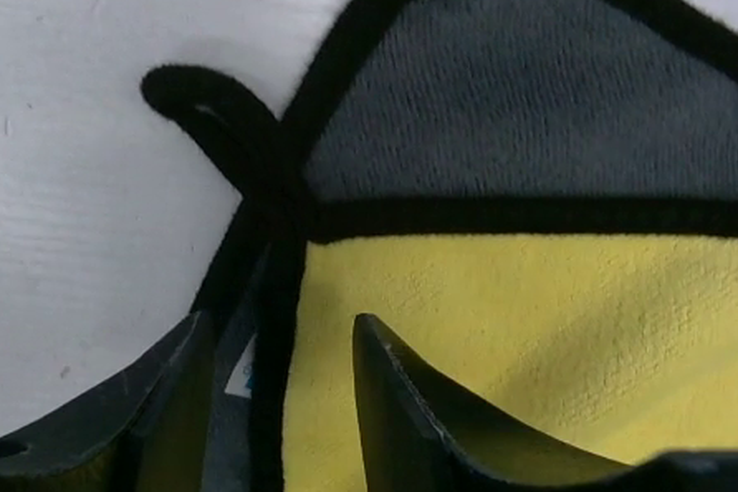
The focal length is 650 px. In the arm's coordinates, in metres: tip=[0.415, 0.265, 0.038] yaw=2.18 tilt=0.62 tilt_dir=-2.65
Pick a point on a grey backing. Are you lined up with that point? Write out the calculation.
Grey backing: pixel (508, 83)
Where the gripper would land if it went straight down: (276, 297)
Error right in the image ≈ 0.057 m
Error up in the image ≈ 0.054 m
Image right, in the arm's axes = (cos(yaw), sin(yaw)) = (cos(2.18), sin(2.18)) = (-0.572, 0.820)
Image up, in the arm's axes = (-sin(yaw), cos(yaw)) = (-0.820, -0.572)
Move = error right · image right + error up · image up = 0.057 · (-0.572, 0.820) + 0.054 · (-0.820, -0.572) = (-0.077, 0.016) m
Target = tip + move = (0.415, 0.265) + (-0.077, 0.016) = (0.338, 0.281) m
Distance to move = √((-0.077)² + 0.016²) = 0.079 m
Lined up (within 0.02 m)? 0.079 ≥ 0.02, so no
